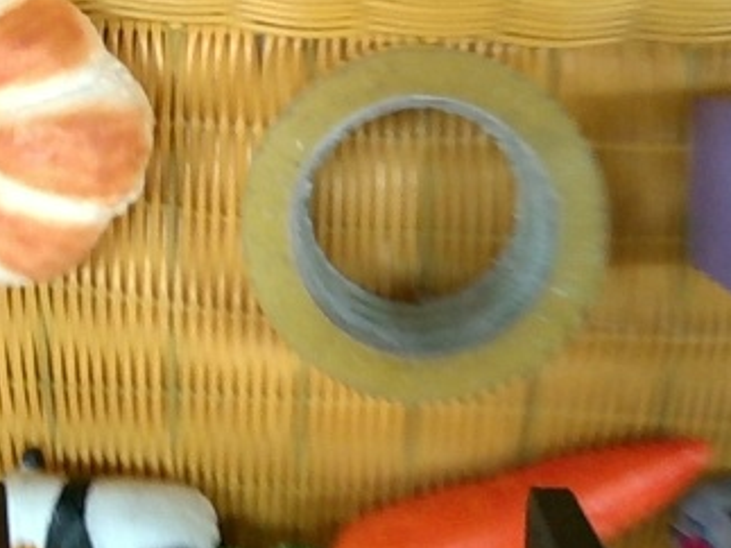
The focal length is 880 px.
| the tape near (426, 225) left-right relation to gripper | right |
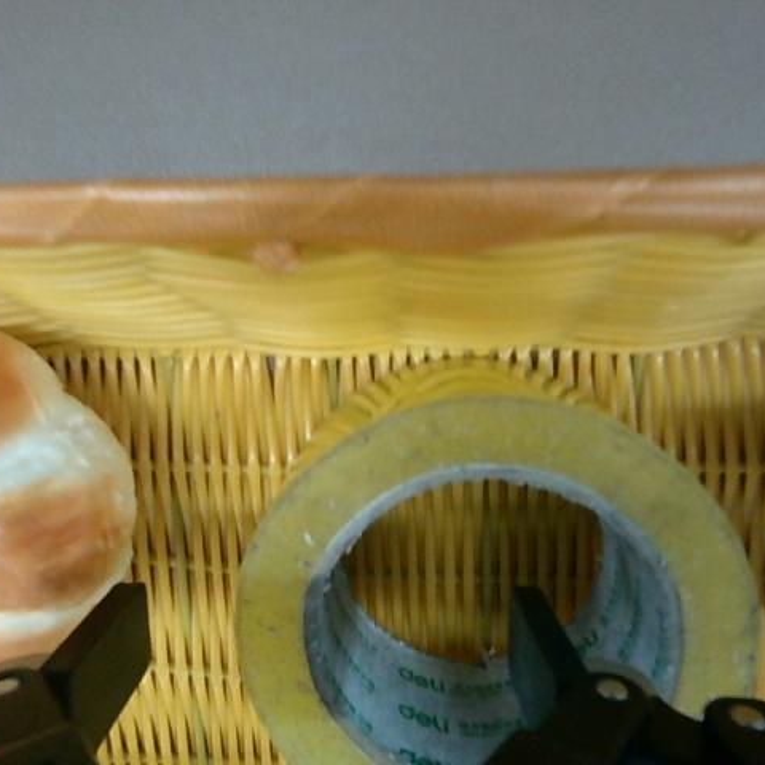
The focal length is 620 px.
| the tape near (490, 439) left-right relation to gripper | right |
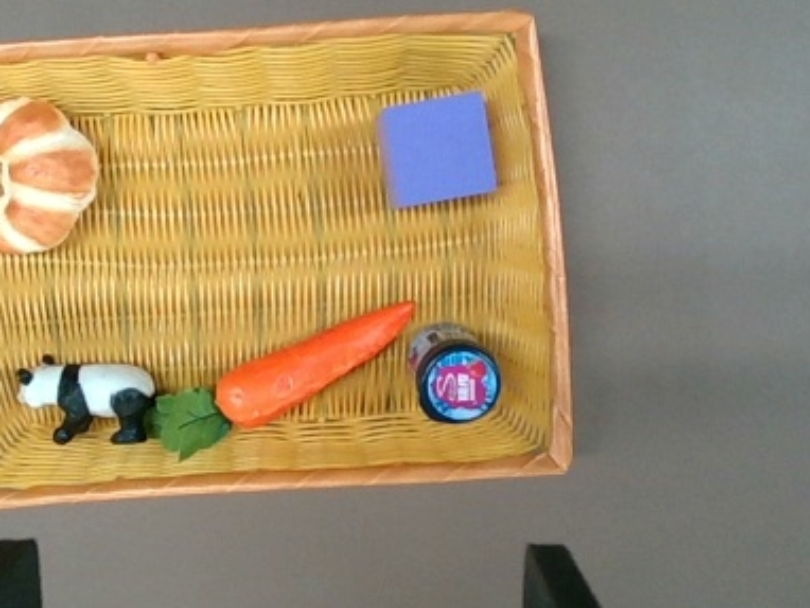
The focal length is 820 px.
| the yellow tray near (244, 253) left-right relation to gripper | left |
